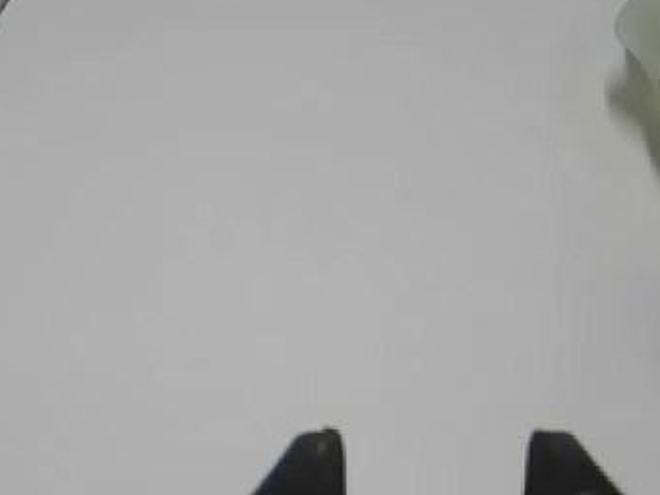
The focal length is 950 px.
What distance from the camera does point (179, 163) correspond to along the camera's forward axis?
1.722 ft

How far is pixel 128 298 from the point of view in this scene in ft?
1.504

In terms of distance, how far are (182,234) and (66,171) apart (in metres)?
0.081

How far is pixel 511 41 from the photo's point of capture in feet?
1.995

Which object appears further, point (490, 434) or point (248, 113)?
point (248, 113)

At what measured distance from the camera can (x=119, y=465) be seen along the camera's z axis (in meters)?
0.398

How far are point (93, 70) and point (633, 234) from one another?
1.076ft

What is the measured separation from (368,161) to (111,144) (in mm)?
141

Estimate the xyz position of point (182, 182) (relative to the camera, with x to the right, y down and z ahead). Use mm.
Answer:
(-78, -34, 514)

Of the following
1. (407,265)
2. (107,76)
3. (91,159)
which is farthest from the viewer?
(107,76)

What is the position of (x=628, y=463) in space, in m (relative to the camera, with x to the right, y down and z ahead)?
(0.126, 0.091, 0.394)

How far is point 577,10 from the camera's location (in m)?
0.634

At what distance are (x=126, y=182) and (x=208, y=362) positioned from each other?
0.424ft

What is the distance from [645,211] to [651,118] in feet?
0.267

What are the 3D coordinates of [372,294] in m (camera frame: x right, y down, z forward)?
(0.021, 0.023, 0.459)

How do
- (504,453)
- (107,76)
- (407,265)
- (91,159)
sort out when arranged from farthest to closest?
1. (107,76)
2. (91,159)
3. (407,265)
4. (504,453)

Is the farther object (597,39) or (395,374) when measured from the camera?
(597,39)

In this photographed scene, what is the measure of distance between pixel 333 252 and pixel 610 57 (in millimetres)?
247

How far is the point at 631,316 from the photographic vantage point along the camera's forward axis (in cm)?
44.9

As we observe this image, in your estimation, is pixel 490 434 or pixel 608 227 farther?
pixel 608 227

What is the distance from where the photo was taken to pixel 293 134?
543 mm

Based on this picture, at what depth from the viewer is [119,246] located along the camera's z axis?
1.581 ft

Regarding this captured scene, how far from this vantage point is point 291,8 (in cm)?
63.1
